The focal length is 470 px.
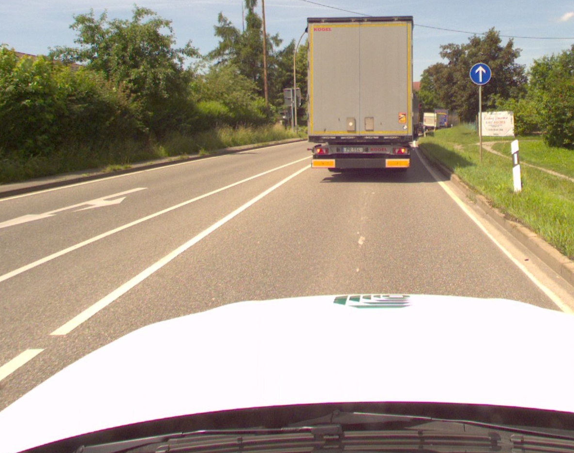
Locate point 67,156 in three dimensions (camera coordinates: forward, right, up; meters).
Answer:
(15.09, -6.38, 2.14)

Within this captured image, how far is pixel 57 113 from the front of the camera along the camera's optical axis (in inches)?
568

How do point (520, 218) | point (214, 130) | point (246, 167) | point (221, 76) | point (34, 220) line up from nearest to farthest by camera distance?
point (520, 218), point (34, 220), point (246, 167), point (214, 130), point (221, 76)

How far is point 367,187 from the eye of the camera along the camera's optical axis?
415 inches

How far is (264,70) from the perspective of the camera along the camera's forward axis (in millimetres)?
40876

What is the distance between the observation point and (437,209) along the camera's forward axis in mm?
7654

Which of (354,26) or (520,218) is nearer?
(520,218)

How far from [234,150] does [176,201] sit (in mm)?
14038

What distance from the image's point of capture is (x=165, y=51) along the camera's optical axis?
20.2 m

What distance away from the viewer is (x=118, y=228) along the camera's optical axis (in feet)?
24.2

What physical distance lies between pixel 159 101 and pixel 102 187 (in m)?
10.3

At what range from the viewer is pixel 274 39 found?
43733 mm

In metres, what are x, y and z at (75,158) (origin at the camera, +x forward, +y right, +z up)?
(15.19, -6.18, 2.11)

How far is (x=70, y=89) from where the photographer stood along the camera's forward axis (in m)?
14.4

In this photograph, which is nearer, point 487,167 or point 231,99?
point 487,167

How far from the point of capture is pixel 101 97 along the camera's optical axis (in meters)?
16.1

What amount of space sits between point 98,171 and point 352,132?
7.77 meters

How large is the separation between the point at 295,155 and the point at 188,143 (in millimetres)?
5117

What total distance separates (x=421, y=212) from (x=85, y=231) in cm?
495

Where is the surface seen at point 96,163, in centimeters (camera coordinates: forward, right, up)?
(1592, -585, 207)

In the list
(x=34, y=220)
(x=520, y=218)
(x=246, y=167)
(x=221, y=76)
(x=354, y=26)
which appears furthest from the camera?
(x=221, y=76)

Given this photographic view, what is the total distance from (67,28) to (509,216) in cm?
1885

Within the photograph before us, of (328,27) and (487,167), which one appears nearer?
(328,27)
